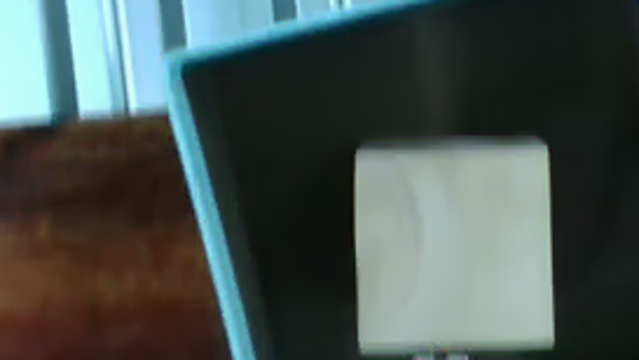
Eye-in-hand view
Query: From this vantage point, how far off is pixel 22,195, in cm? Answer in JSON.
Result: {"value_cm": 39.8}
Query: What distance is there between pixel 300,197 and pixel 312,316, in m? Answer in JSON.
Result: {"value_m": 0.042}
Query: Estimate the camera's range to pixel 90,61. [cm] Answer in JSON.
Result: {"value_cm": 39.2}
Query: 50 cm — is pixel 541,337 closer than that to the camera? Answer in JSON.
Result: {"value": true}
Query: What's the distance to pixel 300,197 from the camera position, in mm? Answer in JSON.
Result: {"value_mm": 378}
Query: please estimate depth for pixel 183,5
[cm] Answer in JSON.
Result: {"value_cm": 38.6}
